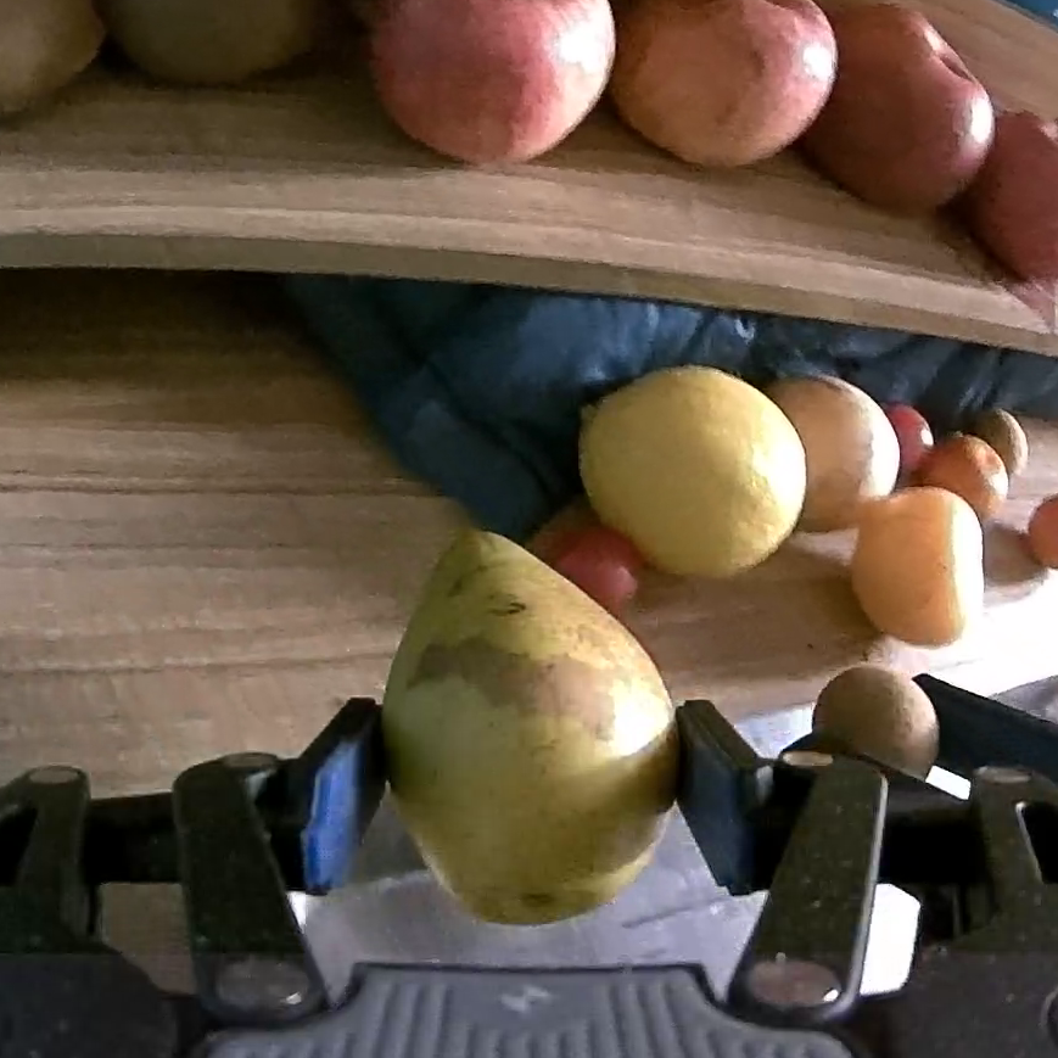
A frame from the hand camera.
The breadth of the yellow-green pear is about 1.9 in.
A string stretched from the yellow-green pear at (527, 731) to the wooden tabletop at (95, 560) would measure 5.5 in.
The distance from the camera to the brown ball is 6.2 in.
